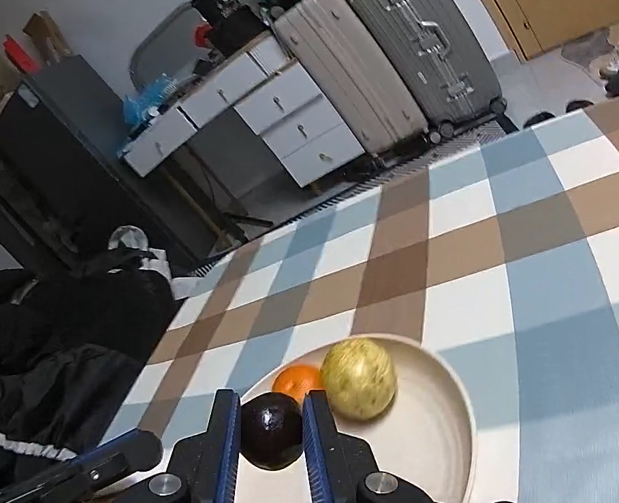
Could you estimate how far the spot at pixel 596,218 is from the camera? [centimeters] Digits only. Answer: 26.1
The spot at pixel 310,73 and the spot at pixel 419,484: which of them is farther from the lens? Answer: spot at pixel 310,73
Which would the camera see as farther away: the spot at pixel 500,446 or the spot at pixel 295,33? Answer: spot at pixel 295,33
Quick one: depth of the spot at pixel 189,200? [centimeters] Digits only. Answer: 236.7
